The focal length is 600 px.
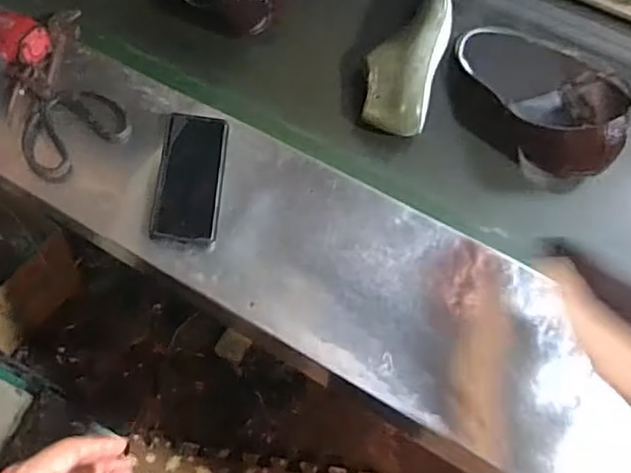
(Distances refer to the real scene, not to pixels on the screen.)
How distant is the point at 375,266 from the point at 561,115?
38.4cm

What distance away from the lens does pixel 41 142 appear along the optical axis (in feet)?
2.280

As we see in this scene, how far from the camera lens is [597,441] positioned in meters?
1.286

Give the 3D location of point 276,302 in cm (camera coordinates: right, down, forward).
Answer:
(-5.1, 7.2, 69.6)

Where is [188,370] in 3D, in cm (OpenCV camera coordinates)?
(-32.2, 32.4, 147.6)

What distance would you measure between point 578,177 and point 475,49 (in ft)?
0.738

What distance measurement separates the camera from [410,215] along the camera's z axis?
76.6 centimetres

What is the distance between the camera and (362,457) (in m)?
1.467

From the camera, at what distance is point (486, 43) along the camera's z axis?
92.0cm

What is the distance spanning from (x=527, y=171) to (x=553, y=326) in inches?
8.85

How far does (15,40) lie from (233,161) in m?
0.329

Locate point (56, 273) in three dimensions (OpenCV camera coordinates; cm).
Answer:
(-66.4, 9.5, 144.5)

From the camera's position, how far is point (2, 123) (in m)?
0.694

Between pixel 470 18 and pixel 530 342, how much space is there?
0.535 metres

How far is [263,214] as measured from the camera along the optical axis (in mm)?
733

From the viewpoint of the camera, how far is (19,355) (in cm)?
140.4

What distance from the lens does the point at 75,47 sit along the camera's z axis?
0.764 m
